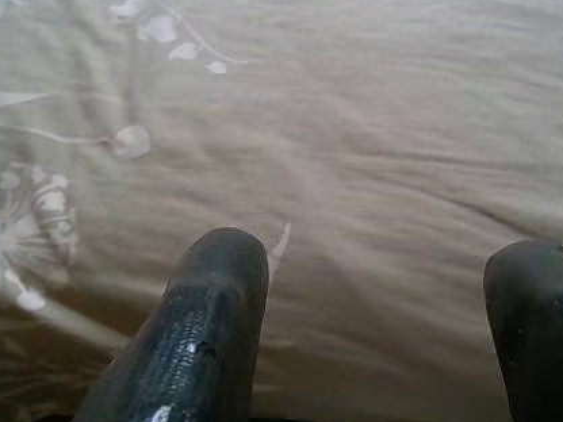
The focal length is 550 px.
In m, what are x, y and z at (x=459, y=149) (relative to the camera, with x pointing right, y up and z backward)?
(0.091, 0.031, -0.273)

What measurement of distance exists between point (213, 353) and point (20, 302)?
0.842ft

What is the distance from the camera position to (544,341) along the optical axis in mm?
71

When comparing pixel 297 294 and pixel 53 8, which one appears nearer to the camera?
pixel 297 294

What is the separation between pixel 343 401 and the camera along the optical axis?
272 mm

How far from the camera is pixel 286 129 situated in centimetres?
29.2

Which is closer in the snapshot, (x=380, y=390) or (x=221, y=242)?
(x=221, y=242)

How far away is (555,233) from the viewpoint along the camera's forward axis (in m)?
0.248

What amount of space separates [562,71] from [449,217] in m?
0.111

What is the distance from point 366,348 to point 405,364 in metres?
0.020

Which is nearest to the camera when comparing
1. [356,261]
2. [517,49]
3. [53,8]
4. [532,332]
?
[532,332]

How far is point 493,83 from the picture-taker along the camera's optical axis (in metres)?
0.289

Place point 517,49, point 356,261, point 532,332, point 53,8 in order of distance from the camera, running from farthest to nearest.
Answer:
point 53,8 → point 517,49 → point 356,261 → point 532,332

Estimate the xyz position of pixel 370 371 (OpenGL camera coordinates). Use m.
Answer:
(0.043, -0.078, -0.260)

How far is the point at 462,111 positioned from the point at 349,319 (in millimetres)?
125

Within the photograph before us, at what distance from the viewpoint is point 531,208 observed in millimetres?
254

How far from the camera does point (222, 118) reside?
0.299 metres

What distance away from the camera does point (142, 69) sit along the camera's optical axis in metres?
0.321

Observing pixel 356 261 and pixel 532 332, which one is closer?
pixel 532 332

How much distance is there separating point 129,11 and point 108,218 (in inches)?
5.36

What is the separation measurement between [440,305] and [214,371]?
0.674ft

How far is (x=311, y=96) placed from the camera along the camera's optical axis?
0.299 meters

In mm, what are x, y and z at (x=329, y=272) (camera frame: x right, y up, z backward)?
(23, -30, -260)
